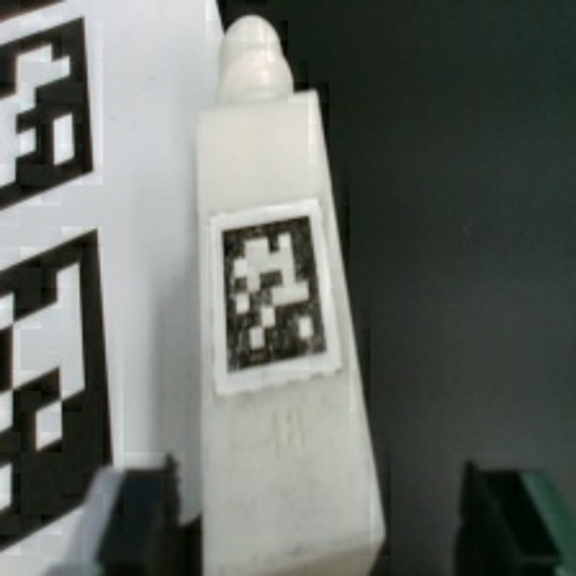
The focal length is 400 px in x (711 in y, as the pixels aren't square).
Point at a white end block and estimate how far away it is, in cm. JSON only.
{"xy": [291, 487], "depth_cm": 7.0}
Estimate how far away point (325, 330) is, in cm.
8.1
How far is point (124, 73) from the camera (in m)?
0.149
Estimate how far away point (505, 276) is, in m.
0.122
